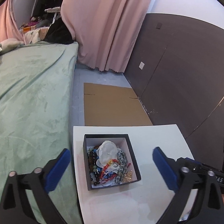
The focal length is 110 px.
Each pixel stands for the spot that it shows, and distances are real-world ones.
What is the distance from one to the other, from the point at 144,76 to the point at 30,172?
53.02 inches

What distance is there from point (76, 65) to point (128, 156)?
1.606 metres

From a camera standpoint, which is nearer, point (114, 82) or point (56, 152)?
point (56, 152)

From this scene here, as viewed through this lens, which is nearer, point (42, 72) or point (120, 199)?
point (120, 199)

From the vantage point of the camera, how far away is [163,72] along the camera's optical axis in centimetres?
93.0

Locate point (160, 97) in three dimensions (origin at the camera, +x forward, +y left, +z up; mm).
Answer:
(980, -489, 147)

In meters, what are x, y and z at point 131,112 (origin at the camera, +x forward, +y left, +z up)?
(1.122, -0.211, -0.004)

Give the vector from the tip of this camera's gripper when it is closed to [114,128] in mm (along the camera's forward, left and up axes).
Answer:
(204, -8, -11)

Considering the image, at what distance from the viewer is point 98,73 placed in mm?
1570

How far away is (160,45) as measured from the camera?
0.915 m

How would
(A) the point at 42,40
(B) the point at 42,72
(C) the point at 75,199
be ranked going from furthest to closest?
(A) the point at 42,40, (B) the point at 42,72, (C) the point at 75,199

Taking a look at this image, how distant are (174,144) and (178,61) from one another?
0.792m

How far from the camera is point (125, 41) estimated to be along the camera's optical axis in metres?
1.265

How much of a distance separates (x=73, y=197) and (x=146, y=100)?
3.912 ft

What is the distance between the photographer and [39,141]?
0.225 m

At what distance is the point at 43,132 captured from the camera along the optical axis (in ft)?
0.809

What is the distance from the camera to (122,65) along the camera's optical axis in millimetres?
1585

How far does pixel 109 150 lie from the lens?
0.744 ft

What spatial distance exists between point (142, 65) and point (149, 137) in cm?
117.9

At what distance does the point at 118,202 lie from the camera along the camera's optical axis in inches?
6.91

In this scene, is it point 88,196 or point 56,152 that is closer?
point 88,196

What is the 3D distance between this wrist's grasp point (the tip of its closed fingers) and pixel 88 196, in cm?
15.4

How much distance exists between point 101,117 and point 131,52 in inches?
47.80

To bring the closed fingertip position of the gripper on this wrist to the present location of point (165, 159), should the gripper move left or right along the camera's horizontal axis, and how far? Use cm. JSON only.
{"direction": "right", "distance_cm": 5.0}

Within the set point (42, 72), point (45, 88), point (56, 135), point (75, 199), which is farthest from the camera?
point (42, 72)

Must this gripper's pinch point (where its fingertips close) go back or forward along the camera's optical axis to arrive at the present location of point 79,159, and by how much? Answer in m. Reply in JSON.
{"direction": "forward", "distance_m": 0.100}

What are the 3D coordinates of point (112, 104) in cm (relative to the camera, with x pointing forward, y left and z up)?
(113.4, -0.8, 8.4)
